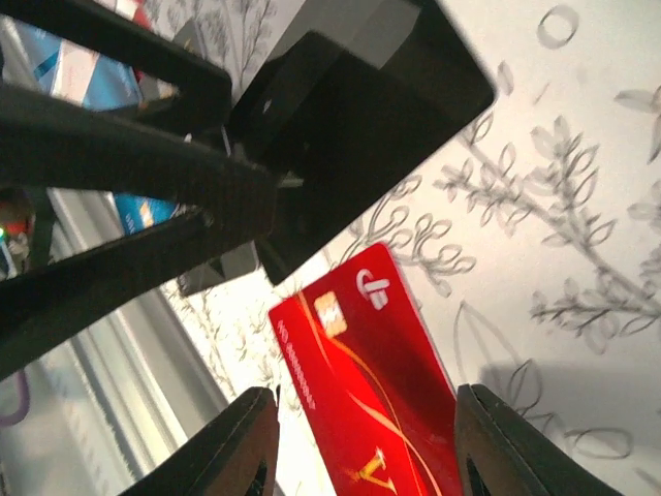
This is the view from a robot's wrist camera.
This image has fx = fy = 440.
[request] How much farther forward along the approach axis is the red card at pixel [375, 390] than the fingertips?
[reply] roughly 15 millimeters
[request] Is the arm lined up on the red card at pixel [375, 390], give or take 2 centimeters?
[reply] yes
